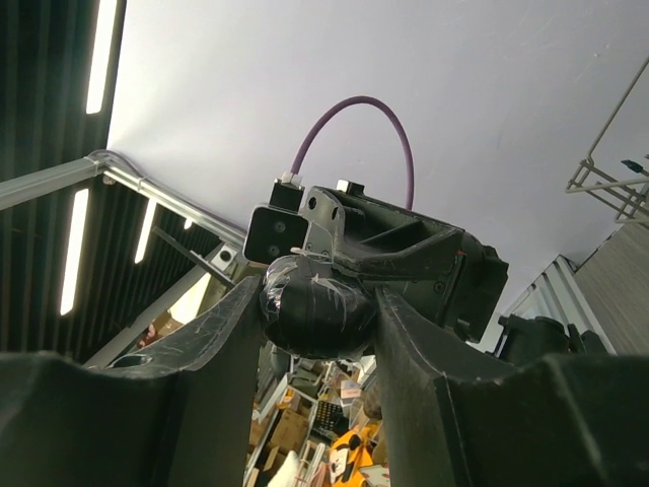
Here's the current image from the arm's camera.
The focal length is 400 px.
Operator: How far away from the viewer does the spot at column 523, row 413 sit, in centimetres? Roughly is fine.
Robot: Around 3 centimetres
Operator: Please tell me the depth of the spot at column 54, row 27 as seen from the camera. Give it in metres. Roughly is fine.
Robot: Around 2.21 metres
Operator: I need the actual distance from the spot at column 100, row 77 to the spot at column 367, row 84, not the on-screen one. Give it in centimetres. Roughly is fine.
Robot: Around 235 centimetres
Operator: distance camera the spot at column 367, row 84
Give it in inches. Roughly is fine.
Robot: Around 27 inches
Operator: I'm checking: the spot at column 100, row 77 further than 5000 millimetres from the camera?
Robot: No
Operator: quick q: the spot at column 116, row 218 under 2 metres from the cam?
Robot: No
